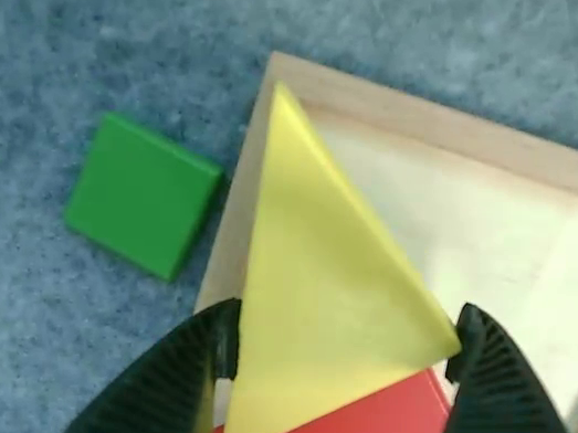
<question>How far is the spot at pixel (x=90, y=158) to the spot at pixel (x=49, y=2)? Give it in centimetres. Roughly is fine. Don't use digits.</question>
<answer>Five centimetres</answer>
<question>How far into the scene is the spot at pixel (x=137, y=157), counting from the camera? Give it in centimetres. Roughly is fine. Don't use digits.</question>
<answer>Thirteen centimetres</answer>
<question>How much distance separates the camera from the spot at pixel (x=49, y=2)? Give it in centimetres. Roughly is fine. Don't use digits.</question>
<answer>Fourteen centimetres</answer>
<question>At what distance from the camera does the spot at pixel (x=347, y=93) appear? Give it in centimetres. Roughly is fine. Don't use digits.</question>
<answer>Twelve centimetres</answer>
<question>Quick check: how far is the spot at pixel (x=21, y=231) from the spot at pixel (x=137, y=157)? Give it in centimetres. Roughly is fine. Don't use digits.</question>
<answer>Five centimetres</answer>
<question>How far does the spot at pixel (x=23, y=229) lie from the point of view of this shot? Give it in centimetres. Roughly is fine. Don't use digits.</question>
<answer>Fifteen centimetres</answer>
